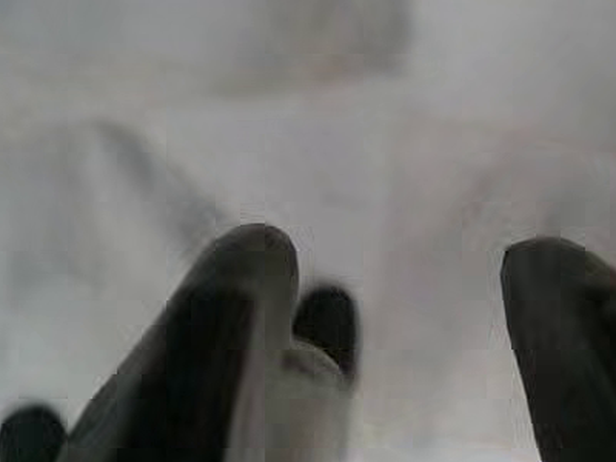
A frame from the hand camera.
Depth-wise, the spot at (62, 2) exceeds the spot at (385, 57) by 5.7 inches.
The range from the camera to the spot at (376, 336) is 25.4 inches.
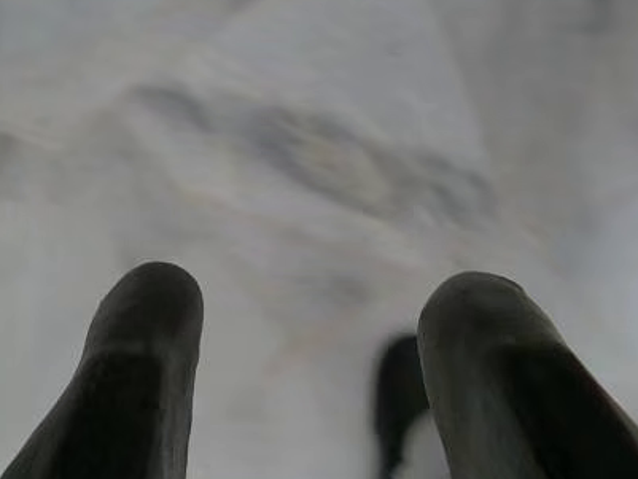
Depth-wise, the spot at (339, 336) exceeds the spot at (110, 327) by 22.3 inches.
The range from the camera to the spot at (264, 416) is 25.1 inches.
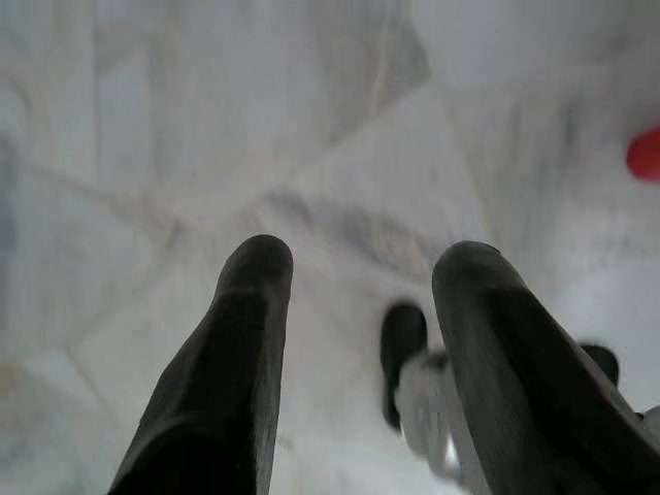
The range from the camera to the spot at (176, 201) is 26.8 inches.
